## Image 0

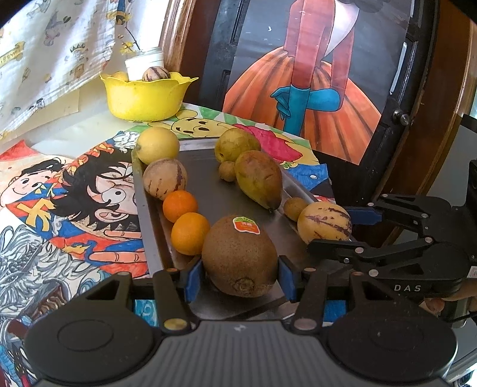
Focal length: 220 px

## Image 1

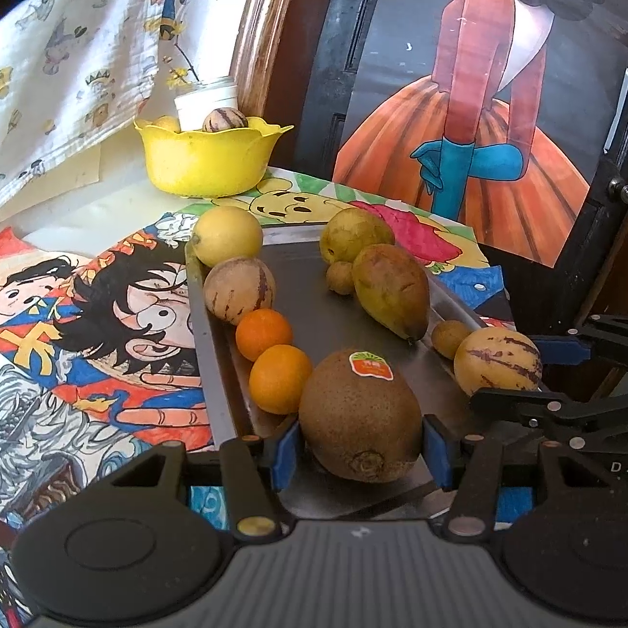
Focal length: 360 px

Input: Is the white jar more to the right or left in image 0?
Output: left
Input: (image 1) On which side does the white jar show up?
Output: left
